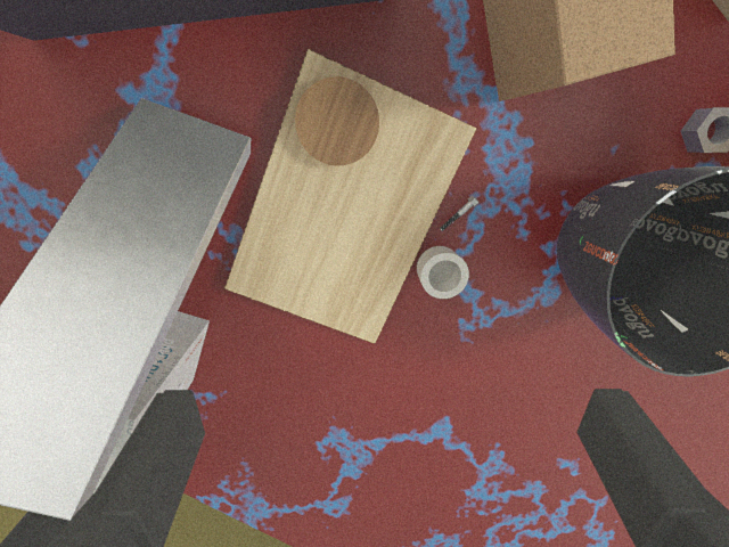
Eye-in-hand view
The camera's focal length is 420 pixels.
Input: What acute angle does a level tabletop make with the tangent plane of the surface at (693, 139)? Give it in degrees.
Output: 89°
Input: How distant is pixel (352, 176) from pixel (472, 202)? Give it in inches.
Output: 3.1 inches
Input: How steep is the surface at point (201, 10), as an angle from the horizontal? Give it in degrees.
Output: 90°
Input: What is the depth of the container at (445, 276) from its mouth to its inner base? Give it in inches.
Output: 0.7 inches
